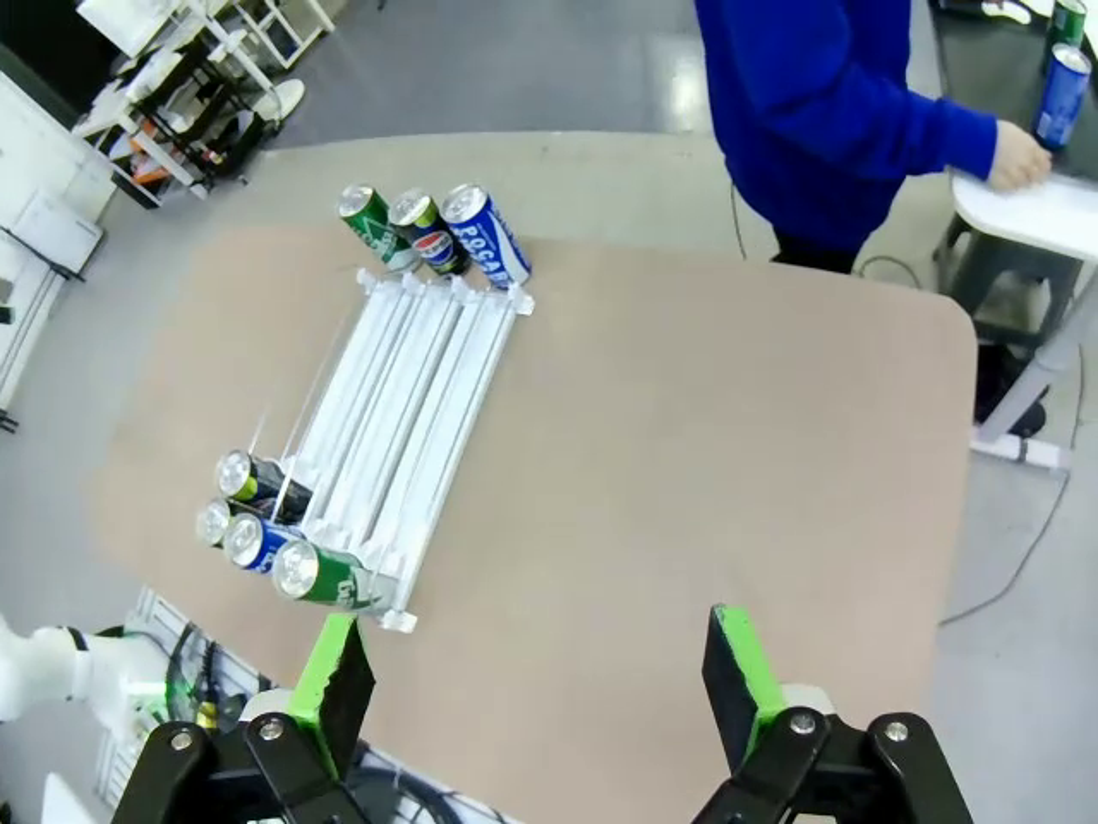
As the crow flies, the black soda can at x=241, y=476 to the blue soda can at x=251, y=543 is 88 mm.
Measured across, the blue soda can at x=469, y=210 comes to 50 mm.
